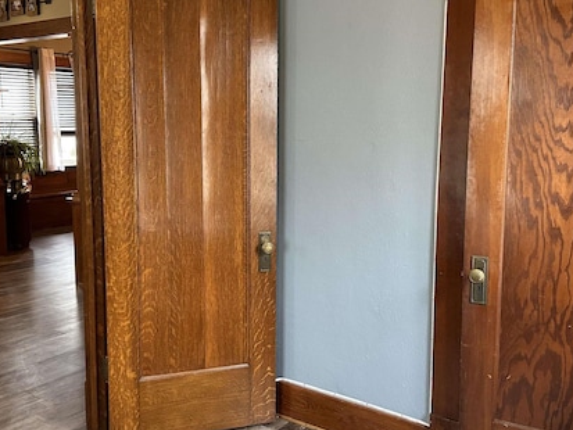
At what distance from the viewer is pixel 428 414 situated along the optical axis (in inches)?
99.7

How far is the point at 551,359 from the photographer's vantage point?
7.24 ft

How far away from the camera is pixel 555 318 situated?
7.17 ft

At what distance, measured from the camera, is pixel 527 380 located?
2.26 meters

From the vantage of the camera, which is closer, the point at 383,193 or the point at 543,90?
the point at 543,90

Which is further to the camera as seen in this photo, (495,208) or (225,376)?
(225,376)

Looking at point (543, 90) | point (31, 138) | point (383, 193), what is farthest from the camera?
point (31, 138)

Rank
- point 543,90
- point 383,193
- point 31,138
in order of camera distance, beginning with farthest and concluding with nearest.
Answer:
point 31,138
point 383,193
point 543,90

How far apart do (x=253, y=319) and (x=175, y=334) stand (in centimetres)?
35

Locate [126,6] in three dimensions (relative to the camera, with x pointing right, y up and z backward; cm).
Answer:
(-61, 80, -242)

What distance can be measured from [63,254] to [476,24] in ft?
18.1

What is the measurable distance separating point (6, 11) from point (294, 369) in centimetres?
451

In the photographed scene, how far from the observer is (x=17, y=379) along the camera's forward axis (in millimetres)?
3420

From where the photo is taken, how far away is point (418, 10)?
2.36m

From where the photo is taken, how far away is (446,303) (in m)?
2.42

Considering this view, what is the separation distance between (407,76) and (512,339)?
1.04 m

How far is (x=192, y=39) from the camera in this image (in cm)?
255

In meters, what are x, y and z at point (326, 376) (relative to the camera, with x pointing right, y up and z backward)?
(0.18, -0.72, -2.82)

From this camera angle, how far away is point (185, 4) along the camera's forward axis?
8.27 feet

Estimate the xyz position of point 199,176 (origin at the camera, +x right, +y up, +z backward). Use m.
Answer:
(-0.37, 0.16, -2.64)

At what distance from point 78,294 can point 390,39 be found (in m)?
3.61

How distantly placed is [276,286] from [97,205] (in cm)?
87

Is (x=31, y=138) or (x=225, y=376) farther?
(x=31, y=138)
